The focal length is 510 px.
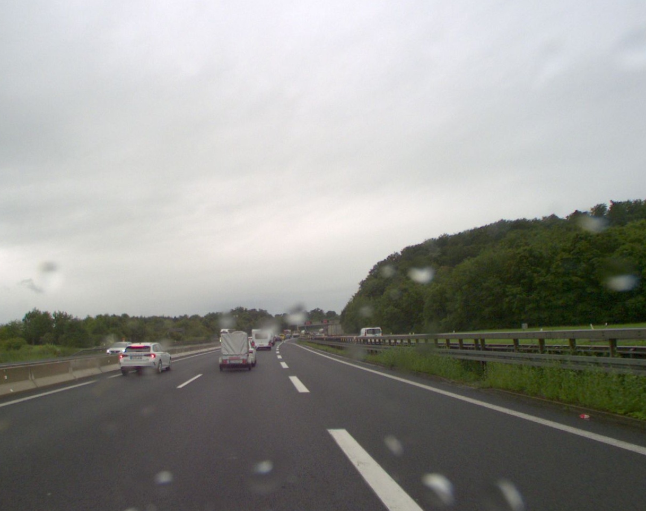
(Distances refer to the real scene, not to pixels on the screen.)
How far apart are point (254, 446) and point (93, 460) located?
7.15 feet

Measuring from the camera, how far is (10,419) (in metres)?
9.25

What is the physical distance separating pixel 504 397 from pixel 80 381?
15.0 meters

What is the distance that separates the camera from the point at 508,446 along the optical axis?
22.9 feet

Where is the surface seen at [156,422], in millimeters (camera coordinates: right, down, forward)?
(-3131, 3025, 8878)

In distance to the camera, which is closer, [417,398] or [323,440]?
[323,440]

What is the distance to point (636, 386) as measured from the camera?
944cm

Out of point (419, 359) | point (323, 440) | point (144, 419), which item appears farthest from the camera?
point (419, 359)

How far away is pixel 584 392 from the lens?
10819 mm

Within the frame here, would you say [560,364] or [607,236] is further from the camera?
[607,236]

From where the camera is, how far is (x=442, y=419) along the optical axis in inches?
364

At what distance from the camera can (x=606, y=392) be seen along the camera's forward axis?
1019 cm

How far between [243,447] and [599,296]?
89.0 meters

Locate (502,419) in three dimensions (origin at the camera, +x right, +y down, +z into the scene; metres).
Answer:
(3.14, 2.92, 9.46)

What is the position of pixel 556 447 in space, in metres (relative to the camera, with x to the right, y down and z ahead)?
(3.03, 2.53, 7.04)

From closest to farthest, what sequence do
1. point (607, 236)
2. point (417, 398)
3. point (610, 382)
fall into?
point (610, 382) < point (417, 398) < point (607, 236)

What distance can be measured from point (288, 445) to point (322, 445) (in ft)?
1.55

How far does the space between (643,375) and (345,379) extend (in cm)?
1011

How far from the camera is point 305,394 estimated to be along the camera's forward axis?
44.1 ft

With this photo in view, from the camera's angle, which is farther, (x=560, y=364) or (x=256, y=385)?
(x=256, y=385)

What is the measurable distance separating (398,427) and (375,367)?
16952mm

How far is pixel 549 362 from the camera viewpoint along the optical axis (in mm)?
12493

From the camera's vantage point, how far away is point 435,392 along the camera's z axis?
1369 centimetres
